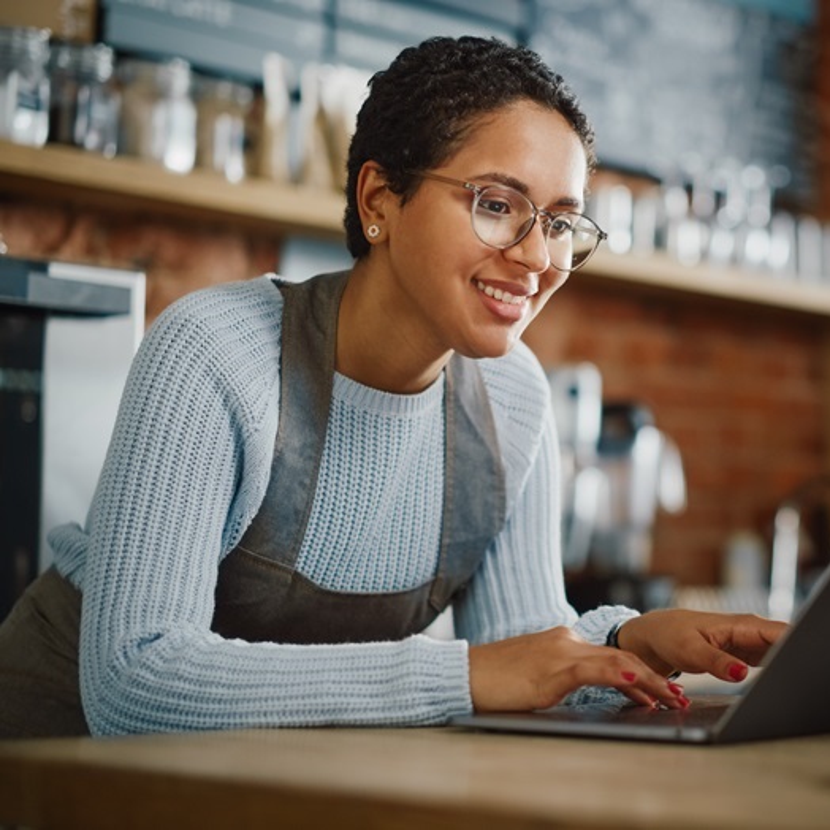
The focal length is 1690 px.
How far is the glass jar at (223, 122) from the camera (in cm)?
296.1
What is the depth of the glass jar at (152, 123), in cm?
286.3
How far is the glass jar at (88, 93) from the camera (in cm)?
275.8
